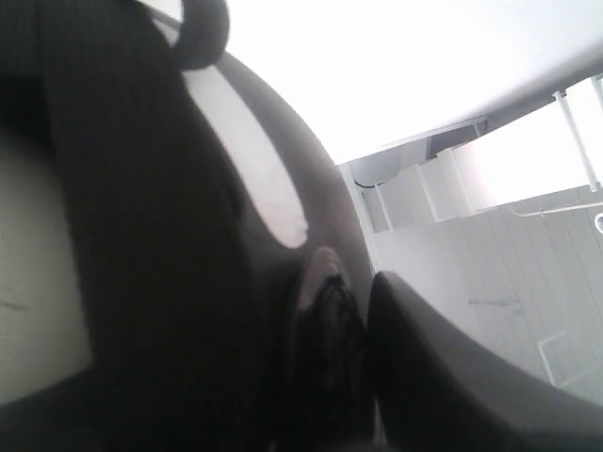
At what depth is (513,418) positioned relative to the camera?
56mm

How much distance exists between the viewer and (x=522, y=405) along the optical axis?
6.1 cm

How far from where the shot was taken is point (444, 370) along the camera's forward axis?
7.3cm
